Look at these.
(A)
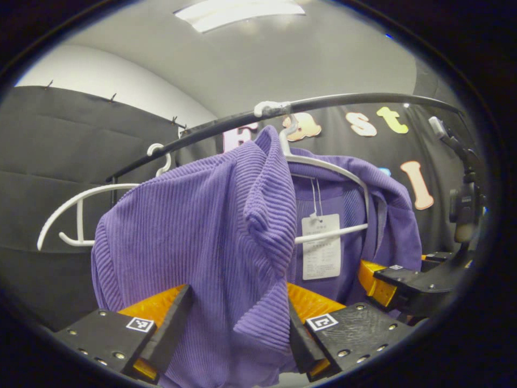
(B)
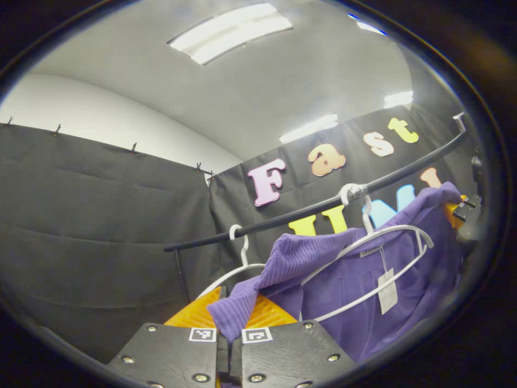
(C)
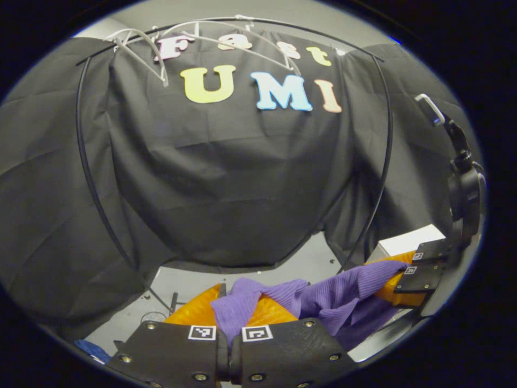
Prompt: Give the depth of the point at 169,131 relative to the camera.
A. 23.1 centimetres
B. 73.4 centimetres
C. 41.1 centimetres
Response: B

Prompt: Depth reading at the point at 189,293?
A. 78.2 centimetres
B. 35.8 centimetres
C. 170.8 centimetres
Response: A

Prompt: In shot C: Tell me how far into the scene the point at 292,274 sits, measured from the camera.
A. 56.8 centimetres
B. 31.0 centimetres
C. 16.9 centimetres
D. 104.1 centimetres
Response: D

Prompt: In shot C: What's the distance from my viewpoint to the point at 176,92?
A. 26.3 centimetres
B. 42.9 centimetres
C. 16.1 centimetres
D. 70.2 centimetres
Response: D

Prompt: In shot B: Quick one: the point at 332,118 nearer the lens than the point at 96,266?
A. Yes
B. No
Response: B

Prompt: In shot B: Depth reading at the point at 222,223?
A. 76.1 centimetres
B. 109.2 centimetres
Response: B

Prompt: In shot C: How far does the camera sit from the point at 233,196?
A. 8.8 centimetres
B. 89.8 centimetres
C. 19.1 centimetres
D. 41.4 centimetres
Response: B

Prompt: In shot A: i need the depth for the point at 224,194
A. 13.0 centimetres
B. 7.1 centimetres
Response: A

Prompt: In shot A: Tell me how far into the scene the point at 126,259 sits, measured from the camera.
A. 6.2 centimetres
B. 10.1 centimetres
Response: B

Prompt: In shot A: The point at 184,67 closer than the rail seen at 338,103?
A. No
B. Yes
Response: A

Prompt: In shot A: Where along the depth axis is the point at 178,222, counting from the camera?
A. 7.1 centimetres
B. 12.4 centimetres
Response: B

